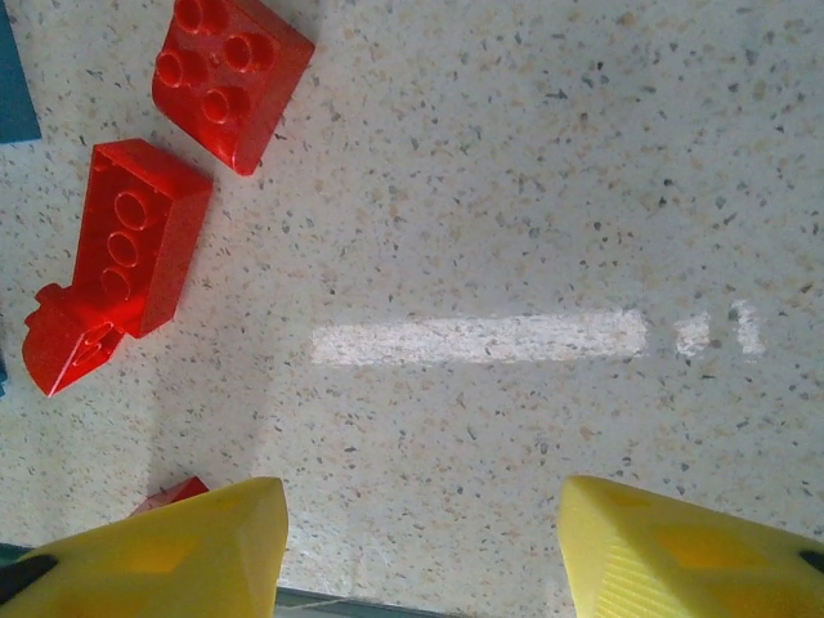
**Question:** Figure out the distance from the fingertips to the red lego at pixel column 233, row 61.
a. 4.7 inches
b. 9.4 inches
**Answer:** a.

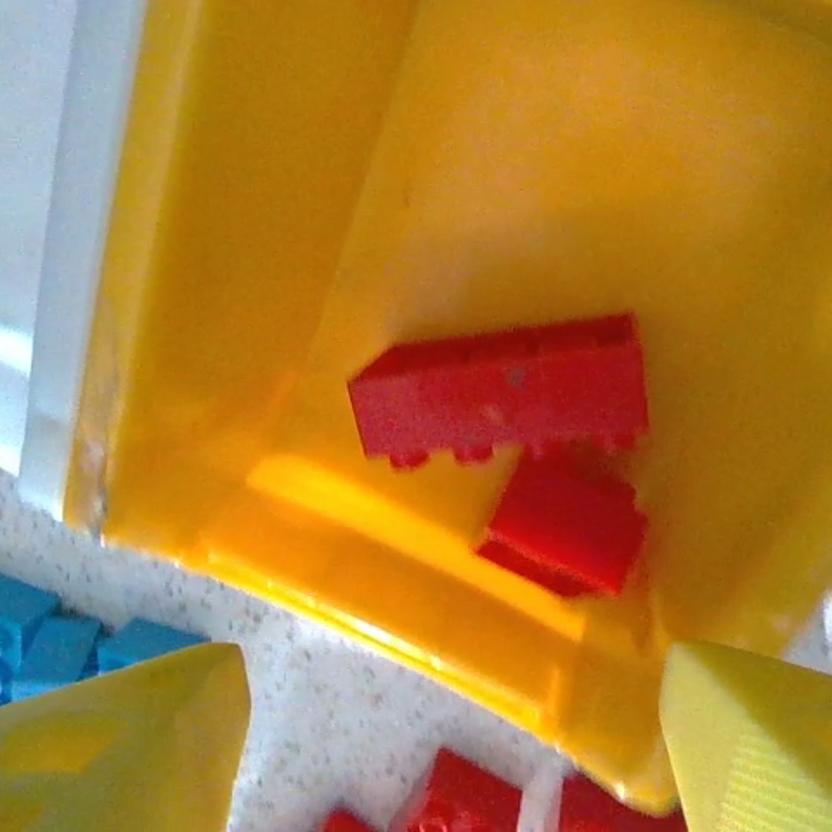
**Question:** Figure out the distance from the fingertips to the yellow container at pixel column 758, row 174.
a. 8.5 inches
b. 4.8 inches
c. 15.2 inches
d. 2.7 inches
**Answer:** b.

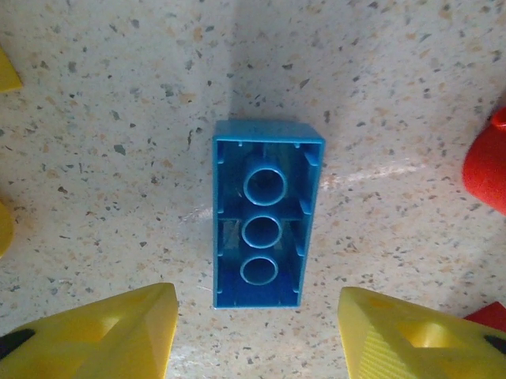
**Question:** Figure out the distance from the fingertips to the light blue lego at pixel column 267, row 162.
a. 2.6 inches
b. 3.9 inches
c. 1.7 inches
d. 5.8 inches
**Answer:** c.

